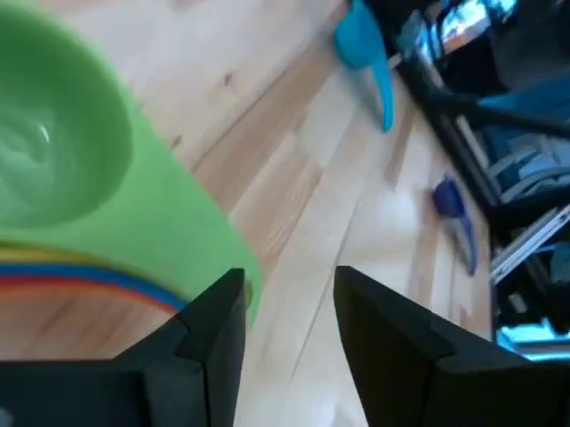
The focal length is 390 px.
Relative to the gripper's fingertips, the green cup at [12, 154] is positioned 9.4 centimeters left, 3.1 centimeters up and 3.5 centimeters forward.
